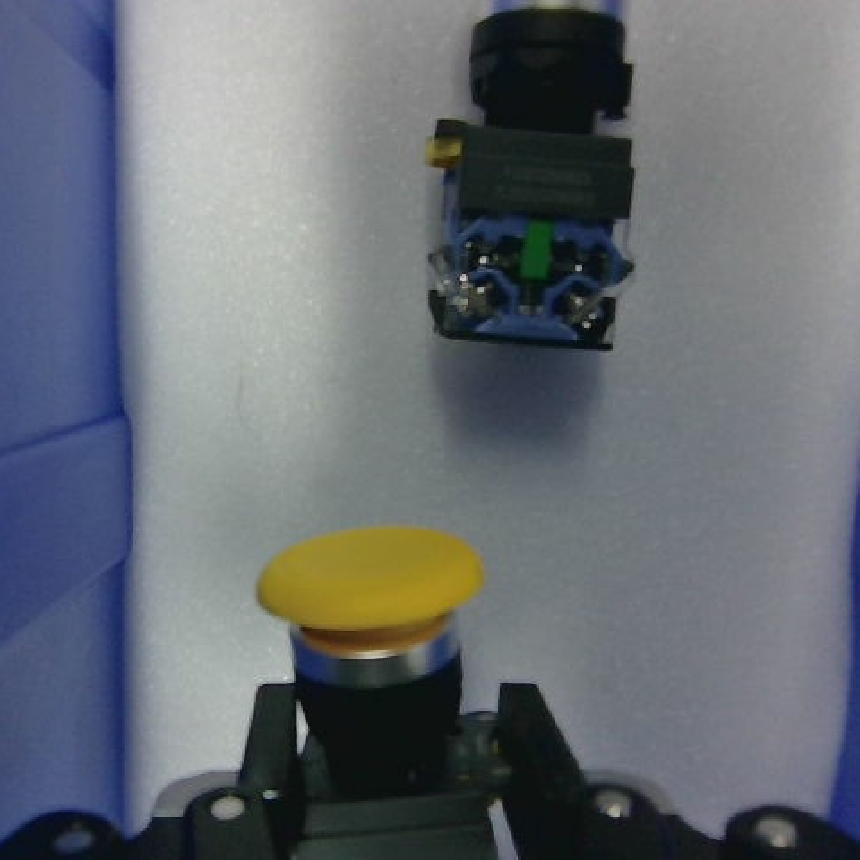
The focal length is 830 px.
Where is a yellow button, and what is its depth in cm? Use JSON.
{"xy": [373, 577], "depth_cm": 13.7}
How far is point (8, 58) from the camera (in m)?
0.135
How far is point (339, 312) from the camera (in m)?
0.190
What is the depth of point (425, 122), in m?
0.184
